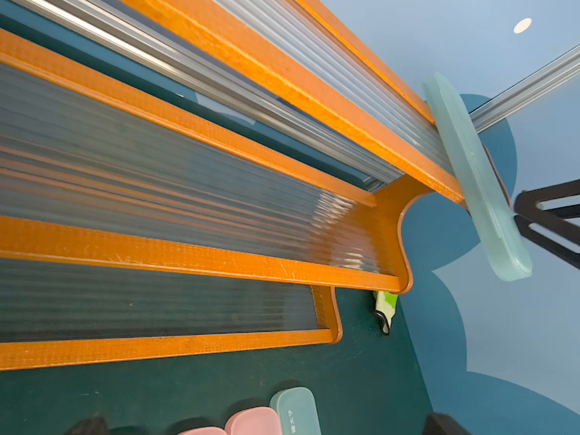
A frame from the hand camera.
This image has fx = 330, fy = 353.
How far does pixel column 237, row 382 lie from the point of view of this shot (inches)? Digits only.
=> 15.6
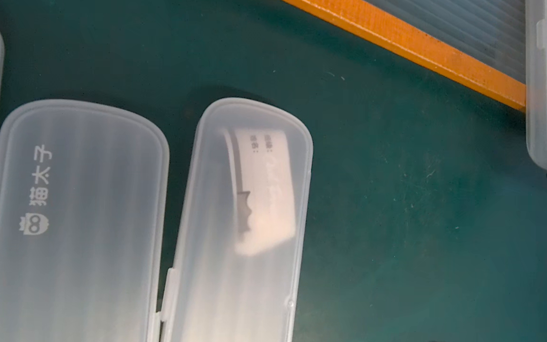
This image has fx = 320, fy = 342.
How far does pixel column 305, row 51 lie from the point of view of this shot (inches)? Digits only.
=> 8.6
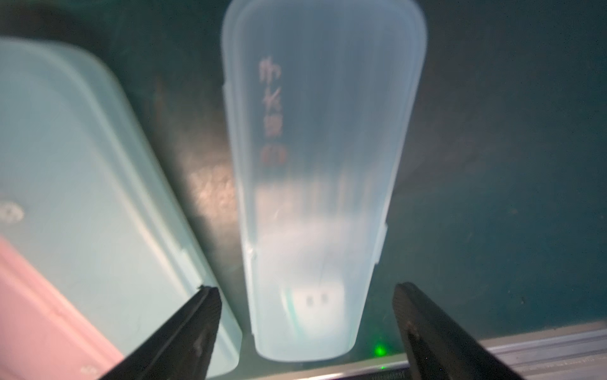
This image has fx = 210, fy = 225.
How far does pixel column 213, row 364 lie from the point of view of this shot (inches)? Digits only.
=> 6.4
